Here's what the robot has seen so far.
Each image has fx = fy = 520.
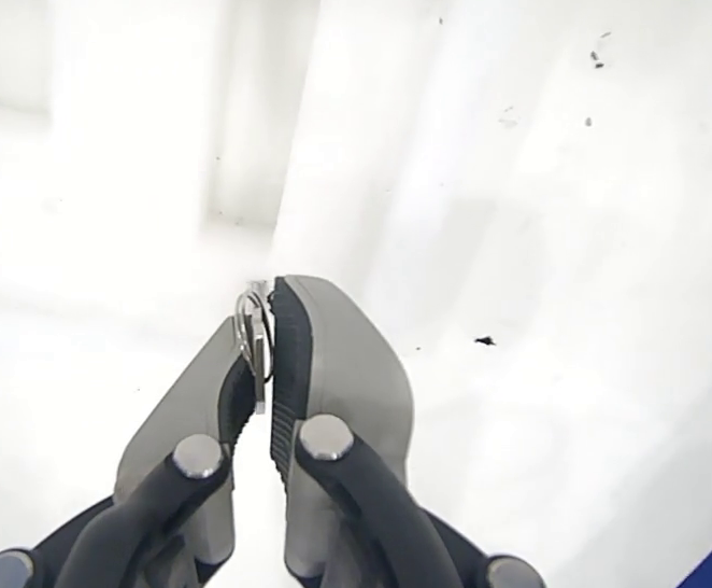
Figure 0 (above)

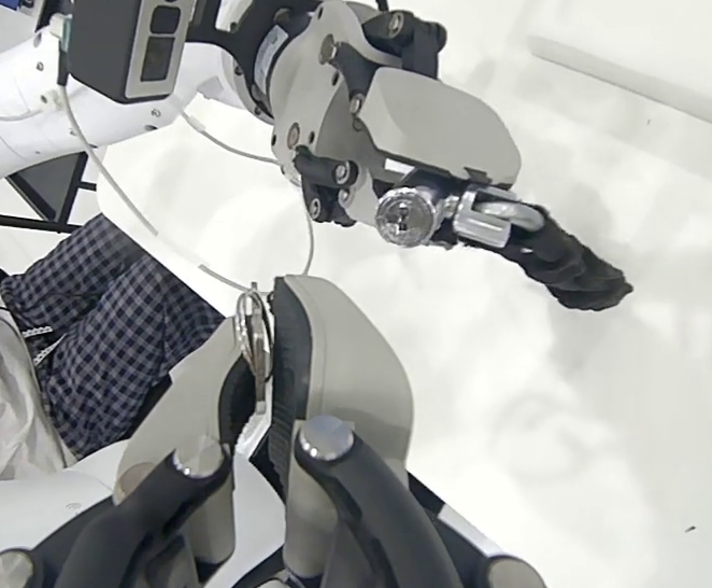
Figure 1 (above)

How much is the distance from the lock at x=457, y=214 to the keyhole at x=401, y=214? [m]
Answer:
0.018m.
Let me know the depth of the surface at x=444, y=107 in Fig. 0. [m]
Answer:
0.140m.
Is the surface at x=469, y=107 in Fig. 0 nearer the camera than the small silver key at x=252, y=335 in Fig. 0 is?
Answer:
No.
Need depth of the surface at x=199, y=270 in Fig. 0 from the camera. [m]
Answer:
0.162m.
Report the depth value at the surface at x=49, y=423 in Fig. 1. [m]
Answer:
0.791m.
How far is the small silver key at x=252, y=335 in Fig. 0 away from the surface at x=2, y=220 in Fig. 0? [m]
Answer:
0.105m.
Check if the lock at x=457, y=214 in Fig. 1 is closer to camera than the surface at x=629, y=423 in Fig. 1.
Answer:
Yes.
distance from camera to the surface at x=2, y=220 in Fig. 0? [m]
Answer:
0.152m.
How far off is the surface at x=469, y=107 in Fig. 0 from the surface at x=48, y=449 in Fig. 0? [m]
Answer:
0.251m.
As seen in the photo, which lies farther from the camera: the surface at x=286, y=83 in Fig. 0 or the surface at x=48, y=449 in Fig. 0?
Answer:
The surface at x=48, y=449 in Fig. 0.
